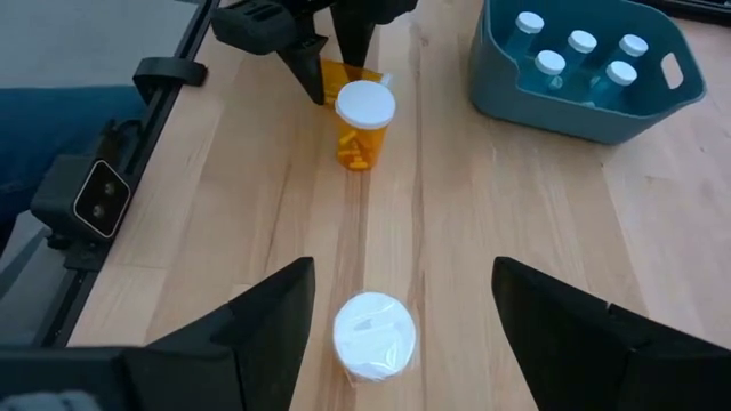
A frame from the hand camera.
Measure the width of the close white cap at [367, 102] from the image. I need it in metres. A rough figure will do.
0.04 metres.
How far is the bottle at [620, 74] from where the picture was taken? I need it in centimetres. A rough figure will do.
34 centimetres.
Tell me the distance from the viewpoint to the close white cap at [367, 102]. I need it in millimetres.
279 millimetres.
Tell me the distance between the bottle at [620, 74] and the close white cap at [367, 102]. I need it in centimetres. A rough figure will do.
25 centimetres.
